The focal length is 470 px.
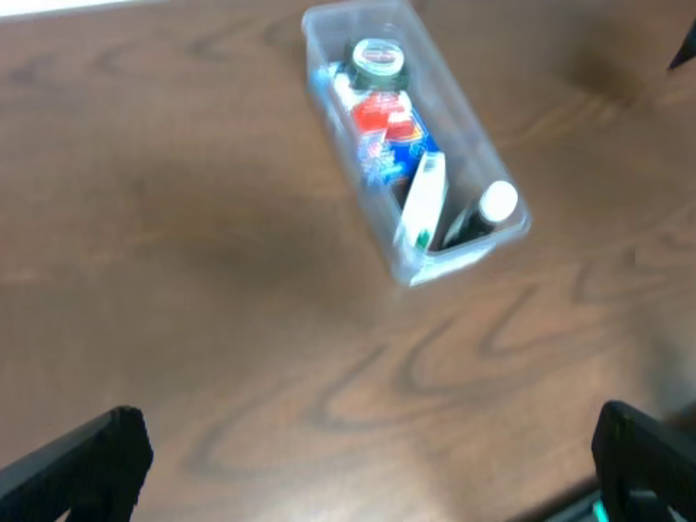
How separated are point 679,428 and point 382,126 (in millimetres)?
462

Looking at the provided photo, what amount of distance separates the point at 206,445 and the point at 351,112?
1.183 ft

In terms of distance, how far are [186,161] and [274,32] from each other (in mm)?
227

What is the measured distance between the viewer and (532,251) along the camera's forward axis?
55.5cm

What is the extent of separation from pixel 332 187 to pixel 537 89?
34.4 cm

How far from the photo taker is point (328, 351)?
475 mm

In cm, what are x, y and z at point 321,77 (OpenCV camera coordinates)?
(-3.0, -20.7, 53.2)

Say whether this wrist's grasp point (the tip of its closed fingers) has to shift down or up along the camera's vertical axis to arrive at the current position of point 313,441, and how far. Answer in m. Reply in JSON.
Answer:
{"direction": "down", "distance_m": 0.135}

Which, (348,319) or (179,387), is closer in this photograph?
(179,387)

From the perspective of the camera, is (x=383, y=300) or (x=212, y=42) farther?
(x=212, y=42)

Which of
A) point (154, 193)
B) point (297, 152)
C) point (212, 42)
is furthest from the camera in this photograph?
point (212, 42)

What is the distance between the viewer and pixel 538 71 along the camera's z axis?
26.32 inches

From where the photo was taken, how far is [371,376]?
471 mm

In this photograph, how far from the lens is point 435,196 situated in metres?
0.501

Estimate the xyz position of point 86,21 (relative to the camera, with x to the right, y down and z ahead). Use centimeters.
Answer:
(-32.2, -29.6, 58.4)

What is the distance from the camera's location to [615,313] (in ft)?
1.771

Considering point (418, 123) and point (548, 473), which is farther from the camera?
point (418, 123)

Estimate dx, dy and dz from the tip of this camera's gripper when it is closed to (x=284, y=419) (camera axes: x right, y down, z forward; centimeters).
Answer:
(-6.1, 11.6, 34.9)

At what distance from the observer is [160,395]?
437 millimetres

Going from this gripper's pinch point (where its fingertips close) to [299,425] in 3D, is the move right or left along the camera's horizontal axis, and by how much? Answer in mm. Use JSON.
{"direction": "left", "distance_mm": 47}

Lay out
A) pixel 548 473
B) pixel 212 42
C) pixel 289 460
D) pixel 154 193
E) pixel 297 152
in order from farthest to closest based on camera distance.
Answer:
pixel 212 42 > pixel 297 152 > pixel 154 193 > pixel 548 473 > pixel 289 460

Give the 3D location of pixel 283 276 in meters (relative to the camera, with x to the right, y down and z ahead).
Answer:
(-0.068, 0.016, 0.498)

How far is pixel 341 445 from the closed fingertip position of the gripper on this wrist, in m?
0.375

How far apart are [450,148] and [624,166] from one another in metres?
0.273

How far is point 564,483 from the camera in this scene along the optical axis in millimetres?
460

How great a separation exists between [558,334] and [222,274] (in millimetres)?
373

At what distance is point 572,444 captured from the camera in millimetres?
475
